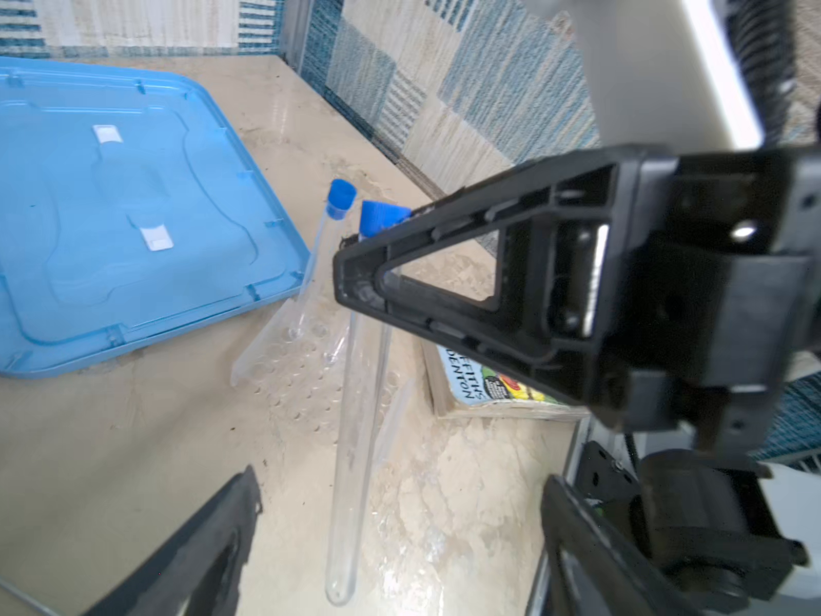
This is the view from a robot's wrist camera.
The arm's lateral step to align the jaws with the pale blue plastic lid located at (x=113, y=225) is 9.8 in left.
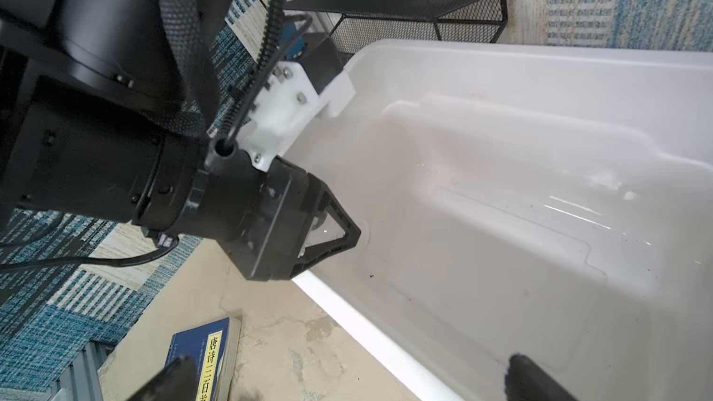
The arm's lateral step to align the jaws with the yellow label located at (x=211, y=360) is 7.3 in left.
